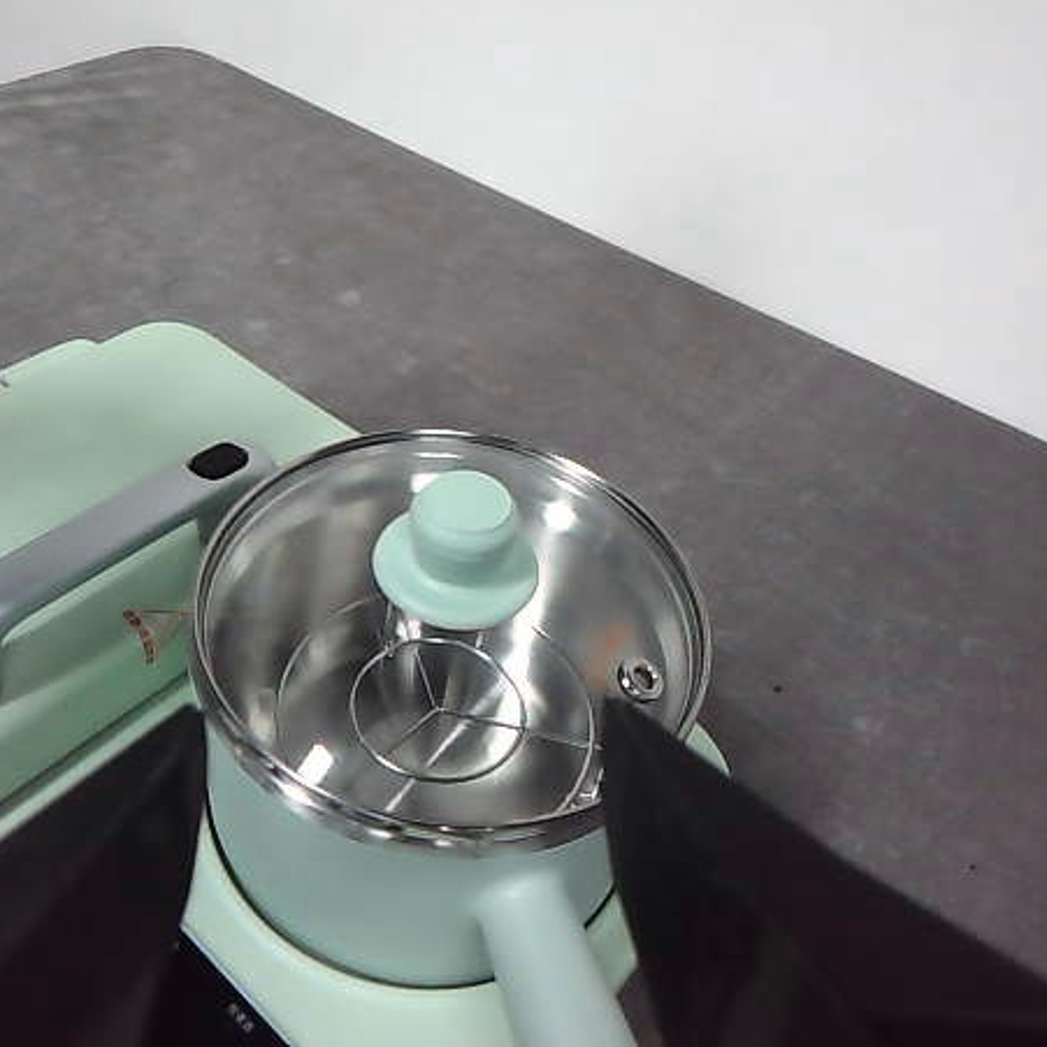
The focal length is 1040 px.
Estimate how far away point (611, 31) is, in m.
0.71
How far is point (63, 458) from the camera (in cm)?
43.8
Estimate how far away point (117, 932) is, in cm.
9.3
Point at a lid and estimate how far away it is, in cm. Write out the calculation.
Pixel: (425, 604)
Endpoints: (198, 639), (706, 639)
Size in the image = 706 - 198 = 508 px
Actual size ≈ 15.4 cm
Depth = focal length * actual size / size in the image = 1040 * 15.4 / 508 = 31.5 cm
